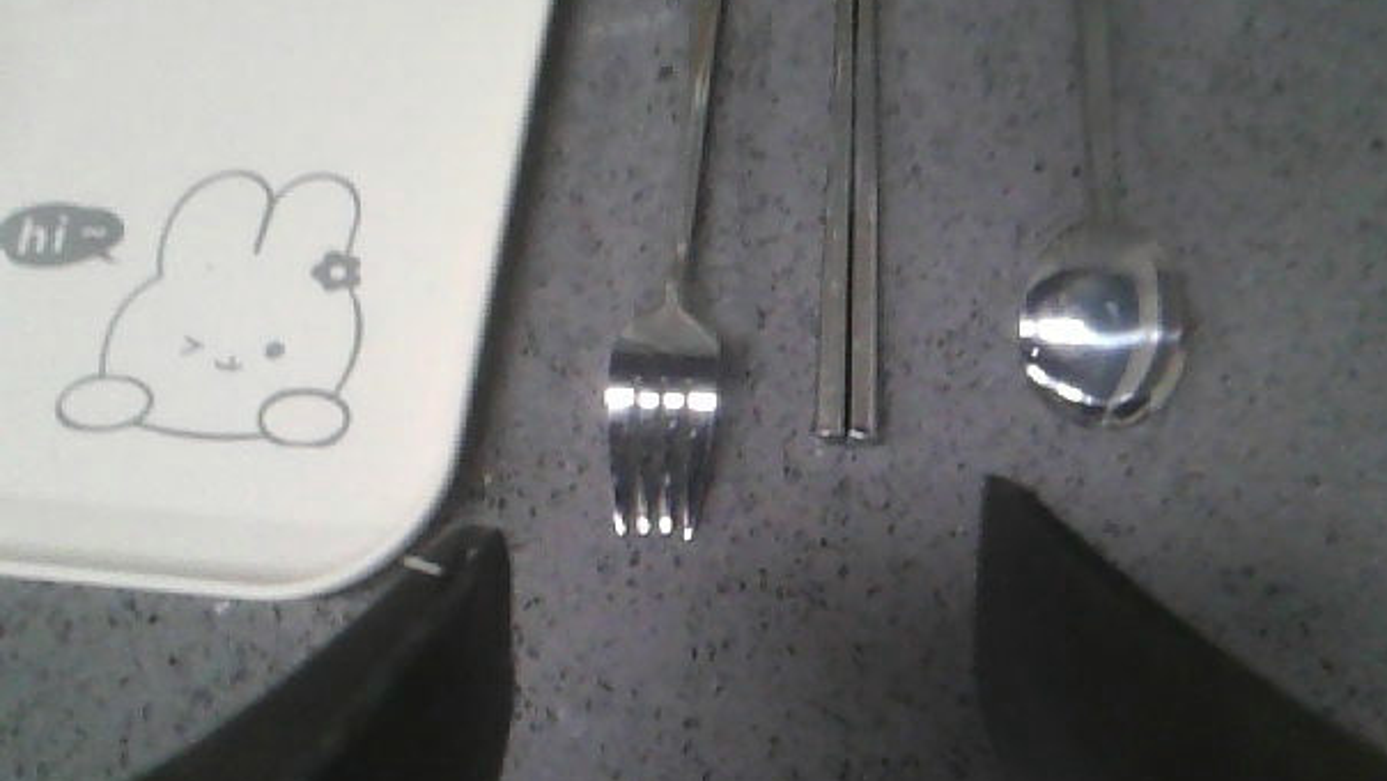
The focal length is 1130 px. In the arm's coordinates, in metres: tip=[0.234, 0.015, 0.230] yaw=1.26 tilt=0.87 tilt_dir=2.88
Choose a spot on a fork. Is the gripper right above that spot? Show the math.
Fork: at (660, 396)
Going straight down, the gripper lands at: (794, 754)
Gap right in the image ≈ -0.026 m
Gap up in the image ≈ 0.075 m
Image right, in the arm's axes = (cos(yaw), sin(yaw)) = (cos(1.26), sin(1.26)) = (0.306, 0.952)
Image up, in the arm's axes = (-sin(yaw), cos(yaw)) = (-0.952, 0.306)
Move = gap right · image right + gap up · image up = -0.026 · (0.306, 0.952) + 0.075 · (-0.952, 0.306) = (-0.079, -0.002) m
Goal = tip + move = (0.234, 0.015) + (-0.079, -0.002) = (0.155, 0.013) m
Length of the move = √((-0.079)² + (-0.002)²) = 0.079 m
Lined up (within 0.02 m)? 0.079 ≥ 0.02, so no
